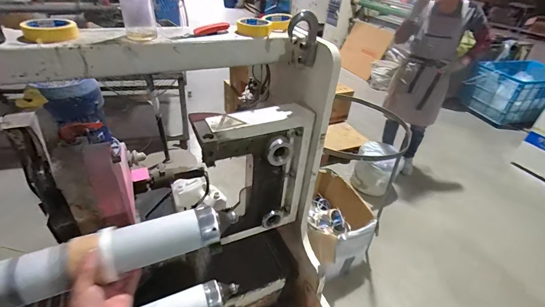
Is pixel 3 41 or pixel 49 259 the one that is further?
pixel 3 41

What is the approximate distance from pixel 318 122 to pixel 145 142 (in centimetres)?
175.2

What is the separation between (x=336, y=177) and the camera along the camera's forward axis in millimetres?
1885

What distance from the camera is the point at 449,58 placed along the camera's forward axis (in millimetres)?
2041

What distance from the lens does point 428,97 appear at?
2122mm

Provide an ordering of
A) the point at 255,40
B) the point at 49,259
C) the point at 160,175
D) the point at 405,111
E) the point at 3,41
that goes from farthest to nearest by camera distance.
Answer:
the point at 405,111, the point at 160,175, the point at 255,40, the point at 3,41, the point at 49,259

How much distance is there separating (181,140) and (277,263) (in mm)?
1768

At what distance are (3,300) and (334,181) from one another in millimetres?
1720

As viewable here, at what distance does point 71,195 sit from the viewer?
0.640m

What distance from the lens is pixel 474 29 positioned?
1.951 metres

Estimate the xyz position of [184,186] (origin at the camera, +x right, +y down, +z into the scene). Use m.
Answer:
(-0.562, 0.212, 1.795)

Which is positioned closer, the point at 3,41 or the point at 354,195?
the point at 3,41

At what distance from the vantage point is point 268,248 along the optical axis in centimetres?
111.5

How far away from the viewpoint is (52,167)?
23.45 inches

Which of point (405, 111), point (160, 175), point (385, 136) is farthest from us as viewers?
point (385, 136)

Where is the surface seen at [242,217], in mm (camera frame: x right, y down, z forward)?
(-96, 204, 900)

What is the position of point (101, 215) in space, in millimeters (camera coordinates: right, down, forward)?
(-421, 153, 693)

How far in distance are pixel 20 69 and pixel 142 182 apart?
638 millimetres

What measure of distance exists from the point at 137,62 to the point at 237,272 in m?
0.803

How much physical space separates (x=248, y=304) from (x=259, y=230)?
376 millimetres

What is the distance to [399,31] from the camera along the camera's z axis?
207.6 centimetres

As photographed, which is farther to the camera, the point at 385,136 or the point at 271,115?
the point at 385,136

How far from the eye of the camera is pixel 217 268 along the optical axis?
104.5 cm
